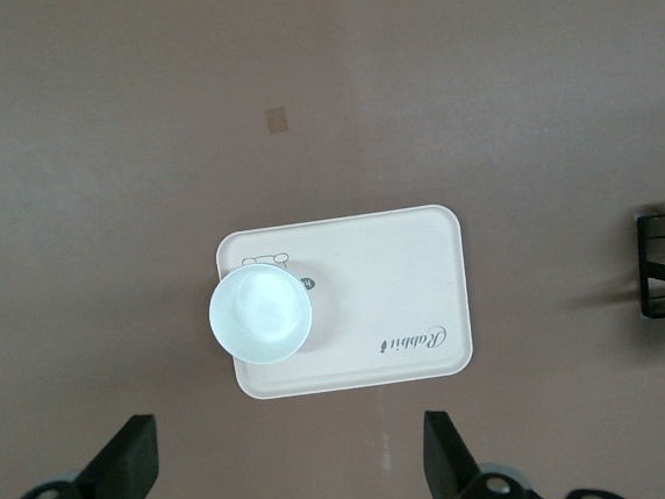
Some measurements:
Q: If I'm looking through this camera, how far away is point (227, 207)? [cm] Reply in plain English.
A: The z-distance from the camera to point (227, 207) is 56.4 cm.
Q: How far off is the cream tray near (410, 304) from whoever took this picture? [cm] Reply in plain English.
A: The distance from the camera to the cream tray near (410, 304) is 57.9 cm.
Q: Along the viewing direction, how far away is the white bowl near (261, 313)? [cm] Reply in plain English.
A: Measured from the camera, the white bowl near (261, 313) is 56.1 cm away.
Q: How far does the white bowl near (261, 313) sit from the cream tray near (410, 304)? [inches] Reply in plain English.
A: In the real scene, the cream tray near (410, 304) and the white bowl near (261, 313) are separated by 7.5 in, point to point.
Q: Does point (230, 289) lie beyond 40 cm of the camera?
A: yes
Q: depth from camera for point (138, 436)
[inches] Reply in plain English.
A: The z-distance from the camera to point (138, 436) is 5.3 in.
